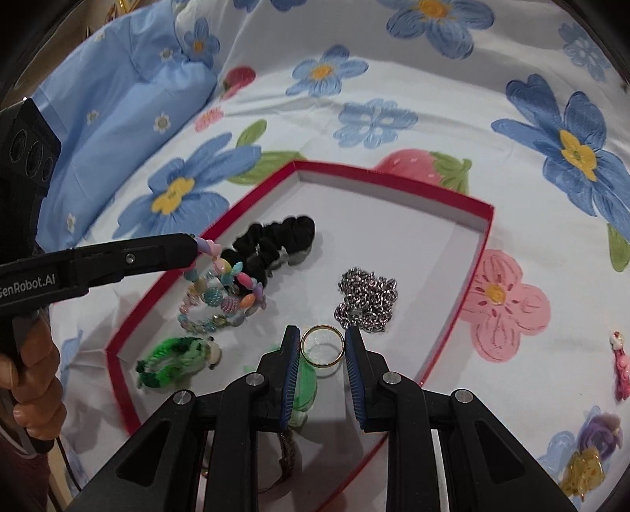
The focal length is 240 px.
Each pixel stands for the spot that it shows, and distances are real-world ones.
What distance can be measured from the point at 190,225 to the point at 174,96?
432 mm

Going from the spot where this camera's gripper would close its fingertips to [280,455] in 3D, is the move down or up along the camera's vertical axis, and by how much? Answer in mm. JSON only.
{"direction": "down", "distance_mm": 67}

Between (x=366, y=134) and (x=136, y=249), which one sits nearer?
(x=136, y=249)

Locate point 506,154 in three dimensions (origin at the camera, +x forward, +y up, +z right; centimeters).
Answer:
(18.5, 12.7, 20.5)

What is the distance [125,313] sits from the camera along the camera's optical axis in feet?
0.650

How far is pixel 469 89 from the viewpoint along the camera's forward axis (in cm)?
22.8

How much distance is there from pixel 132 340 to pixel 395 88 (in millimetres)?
451

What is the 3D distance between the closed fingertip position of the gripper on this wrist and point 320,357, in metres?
0.021

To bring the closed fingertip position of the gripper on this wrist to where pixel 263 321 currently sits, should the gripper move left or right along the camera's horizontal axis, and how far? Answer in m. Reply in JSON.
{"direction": "left", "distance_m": 0.041}

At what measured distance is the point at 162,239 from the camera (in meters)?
0.112

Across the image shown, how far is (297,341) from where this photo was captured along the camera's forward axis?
0.357 ft

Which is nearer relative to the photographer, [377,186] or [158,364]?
[158,364]

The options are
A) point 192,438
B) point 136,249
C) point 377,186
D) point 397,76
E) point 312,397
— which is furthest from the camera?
point 397,76

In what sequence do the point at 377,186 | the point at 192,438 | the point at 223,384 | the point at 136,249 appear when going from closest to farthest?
1. the point at 192,438
2. the point at 136,249
3. the point at 223,384
4. the point at 377,186

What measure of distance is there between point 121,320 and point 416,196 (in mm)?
318

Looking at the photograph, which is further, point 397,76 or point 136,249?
point 397,76

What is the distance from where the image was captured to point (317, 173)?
24.3 cm

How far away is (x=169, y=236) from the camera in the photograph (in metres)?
0.116

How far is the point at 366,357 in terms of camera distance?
94 mm

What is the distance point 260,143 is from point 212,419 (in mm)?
346

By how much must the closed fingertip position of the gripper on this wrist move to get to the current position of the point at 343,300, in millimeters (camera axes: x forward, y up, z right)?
(32, 16, 14)

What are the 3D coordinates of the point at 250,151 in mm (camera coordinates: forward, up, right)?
(307, 170, -99)

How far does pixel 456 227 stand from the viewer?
0.170 m

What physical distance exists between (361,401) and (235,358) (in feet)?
0.352

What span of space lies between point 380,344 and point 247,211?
7.08 inches

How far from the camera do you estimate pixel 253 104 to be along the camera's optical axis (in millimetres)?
372

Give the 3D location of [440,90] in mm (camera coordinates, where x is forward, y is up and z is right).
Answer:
(245, 259, 173)
